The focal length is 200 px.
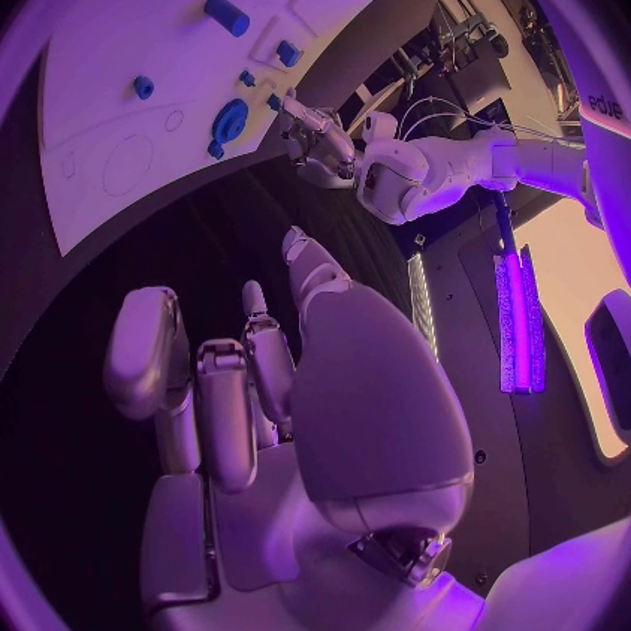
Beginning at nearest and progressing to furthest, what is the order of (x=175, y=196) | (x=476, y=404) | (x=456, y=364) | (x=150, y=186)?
(x=150, y=186), (x=175, y=196), (x=476, y=404), (x=456, y=364)

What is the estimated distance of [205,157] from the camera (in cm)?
25.7

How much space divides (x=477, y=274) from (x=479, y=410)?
48.07 inches

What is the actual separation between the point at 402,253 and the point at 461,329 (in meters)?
1.603

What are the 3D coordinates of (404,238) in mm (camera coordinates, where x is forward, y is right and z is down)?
(2886, 1375, -957)

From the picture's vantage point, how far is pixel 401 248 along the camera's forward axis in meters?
2.955

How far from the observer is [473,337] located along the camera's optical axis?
1498 mm

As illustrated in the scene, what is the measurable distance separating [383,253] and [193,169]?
2.067 meters

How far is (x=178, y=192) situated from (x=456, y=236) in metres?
3.082

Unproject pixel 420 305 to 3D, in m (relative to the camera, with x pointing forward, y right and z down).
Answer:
(2.277, 1.282, -0.100)

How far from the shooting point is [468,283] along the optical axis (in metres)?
1.827

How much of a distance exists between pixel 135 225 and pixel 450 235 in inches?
128.05

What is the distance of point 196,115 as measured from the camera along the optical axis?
17.3 centimetres

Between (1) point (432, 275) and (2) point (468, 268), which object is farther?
(1) point (432, 275)

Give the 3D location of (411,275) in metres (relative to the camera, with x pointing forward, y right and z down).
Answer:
(2.745, 1.403, -0.466)

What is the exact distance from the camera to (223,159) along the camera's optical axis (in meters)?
0.312

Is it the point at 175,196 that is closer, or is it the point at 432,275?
the point at 175,196

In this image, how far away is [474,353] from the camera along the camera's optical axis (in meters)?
1.415

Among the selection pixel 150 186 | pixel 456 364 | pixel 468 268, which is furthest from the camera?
pixel 468 268

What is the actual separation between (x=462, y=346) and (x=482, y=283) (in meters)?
0.634

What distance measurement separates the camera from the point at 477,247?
6.365ft

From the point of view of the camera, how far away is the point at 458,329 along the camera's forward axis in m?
1.669

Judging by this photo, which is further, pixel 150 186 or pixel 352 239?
pixel 352 239
